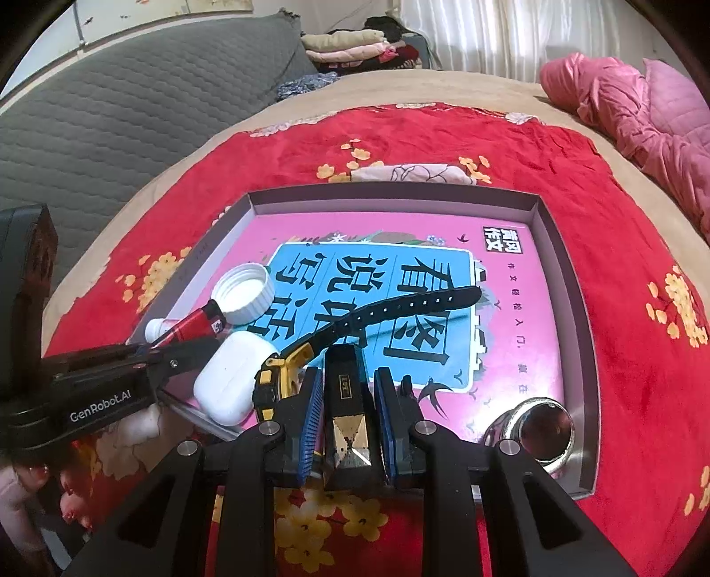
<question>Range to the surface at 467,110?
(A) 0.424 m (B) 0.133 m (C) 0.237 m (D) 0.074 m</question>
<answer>A</answer>
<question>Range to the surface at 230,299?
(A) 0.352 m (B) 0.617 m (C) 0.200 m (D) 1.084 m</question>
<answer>C</answer>
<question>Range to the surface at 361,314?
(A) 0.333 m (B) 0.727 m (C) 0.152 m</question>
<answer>C</answer>
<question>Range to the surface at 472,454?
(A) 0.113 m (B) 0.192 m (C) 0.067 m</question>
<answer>C</answer>
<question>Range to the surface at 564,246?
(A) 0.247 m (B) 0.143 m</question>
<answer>B</answer>
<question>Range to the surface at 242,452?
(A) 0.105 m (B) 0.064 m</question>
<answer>B</answer>
